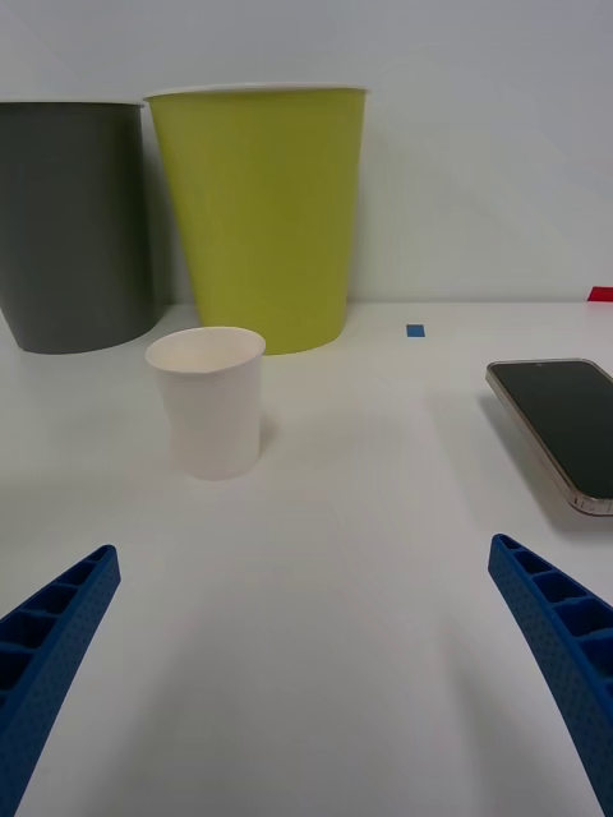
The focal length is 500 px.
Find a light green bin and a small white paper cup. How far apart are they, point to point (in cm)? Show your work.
Light green bin: pixel (262, 211), depth ~ 43.0 cm
Small white paper cup: pixel (211, 402), depth ~ 28.8 cm
Gap across the image ~ 16.8 cm
Depth gap = 43.0 - 28.8 = 14.2 cm
Total distance = sqrt(gap across the image**2 + depth gap**2) = sqrt(16.8**2 + 14.2**2) = 22.0 cm
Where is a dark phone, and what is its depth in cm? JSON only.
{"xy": [562, 428], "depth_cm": 29.5}
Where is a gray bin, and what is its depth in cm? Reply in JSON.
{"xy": [70, 231], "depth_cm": 46.5}
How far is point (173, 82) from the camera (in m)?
0.53
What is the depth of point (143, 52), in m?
0.52
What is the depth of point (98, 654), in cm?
21.7
